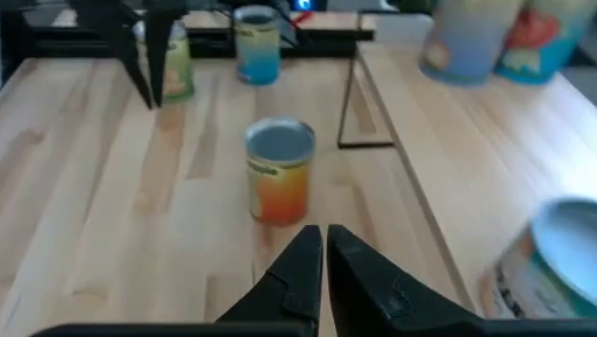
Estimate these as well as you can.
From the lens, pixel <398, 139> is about 12 inches away.
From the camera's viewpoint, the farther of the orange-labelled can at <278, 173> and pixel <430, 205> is the orange-labelled can at <278, 173>.
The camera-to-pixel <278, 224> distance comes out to 16 inches.
